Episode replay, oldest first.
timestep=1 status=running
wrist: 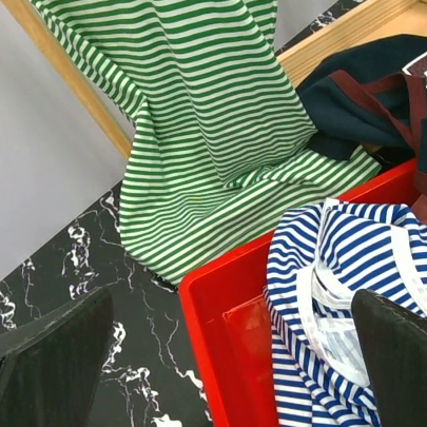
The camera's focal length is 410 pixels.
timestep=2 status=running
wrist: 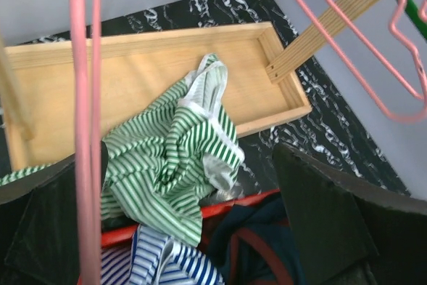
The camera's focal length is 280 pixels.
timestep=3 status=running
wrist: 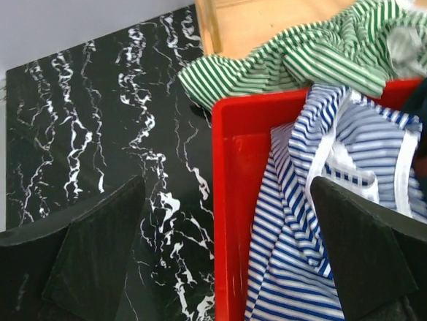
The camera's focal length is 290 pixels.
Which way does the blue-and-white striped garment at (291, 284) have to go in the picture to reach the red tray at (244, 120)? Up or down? up
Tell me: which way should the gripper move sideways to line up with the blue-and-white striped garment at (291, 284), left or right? right
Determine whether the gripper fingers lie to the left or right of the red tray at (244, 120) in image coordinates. left
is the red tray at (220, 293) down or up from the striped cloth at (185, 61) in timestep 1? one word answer down
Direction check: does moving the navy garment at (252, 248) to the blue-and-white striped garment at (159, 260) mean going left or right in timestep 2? left
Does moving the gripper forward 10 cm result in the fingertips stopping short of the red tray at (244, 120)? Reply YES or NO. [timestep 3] YES
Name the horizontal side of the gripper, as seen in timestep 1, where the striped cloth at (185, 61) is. left
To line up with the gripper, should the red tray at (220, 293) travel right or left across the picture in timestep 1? right
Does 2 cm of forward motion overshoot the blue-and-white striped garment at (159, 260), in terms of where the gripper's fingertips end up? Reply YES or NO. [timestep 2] YES
